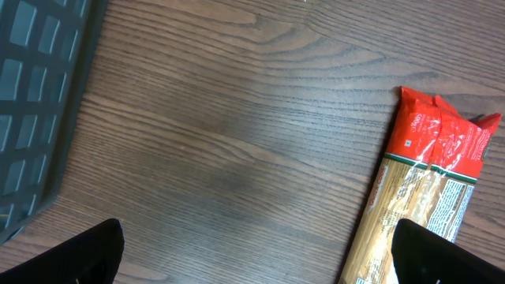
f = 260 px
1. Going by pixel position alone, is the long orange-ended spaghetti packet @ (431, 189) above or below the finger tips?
above
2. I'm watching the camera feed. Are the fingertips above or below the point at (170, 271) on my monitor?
above
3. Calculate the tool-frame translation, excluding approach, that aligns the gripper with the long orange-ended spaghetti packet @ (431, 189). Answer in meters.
right by 0.158 m; down by 0.064 m
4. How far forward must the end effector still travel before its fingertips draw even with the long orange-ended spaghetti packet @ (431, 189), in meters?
0.113 m
